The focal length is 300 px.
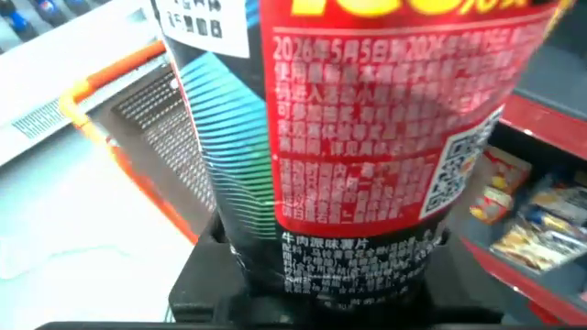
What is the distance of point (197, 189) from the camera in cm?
48.0

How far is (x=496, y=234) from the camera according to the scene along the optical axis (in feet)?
1.997

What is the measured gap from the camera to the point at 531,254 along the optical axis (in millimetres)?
566

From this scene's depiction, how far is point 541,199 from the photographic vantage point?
1.744ft

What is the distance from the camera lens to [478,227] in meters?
0.642

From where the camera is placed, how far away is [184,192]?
1.565ft

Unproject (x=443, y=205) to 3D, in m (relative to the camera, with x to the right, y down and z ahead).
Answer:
(0.028, 0.007, 0.058)

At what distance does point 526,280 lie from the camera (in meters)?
0.560

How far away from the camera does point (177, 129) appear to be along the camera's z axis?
51.6cm

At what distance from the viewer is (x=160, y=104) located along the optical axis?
0.512m
